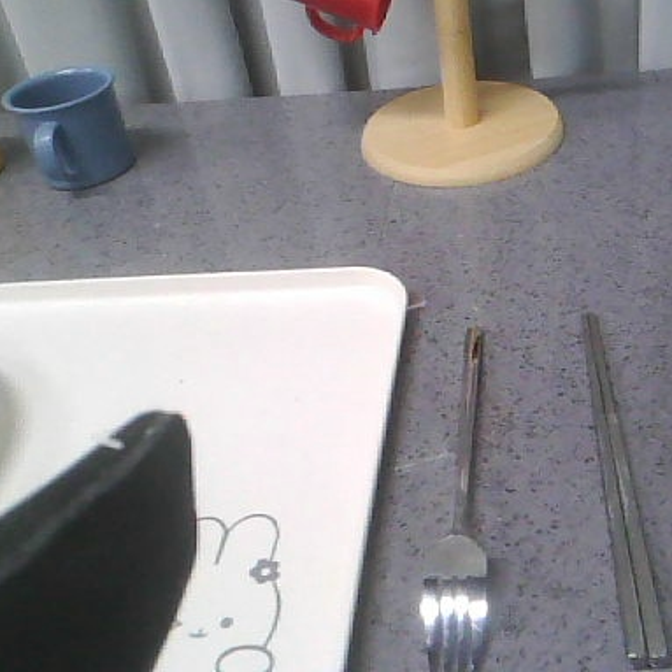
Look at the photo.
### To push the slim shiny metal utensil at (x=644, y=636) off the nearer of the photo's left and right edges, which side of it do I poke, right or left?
left

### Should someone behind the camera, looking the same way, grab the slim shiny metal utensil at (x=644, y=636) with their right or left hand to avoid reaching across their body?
right

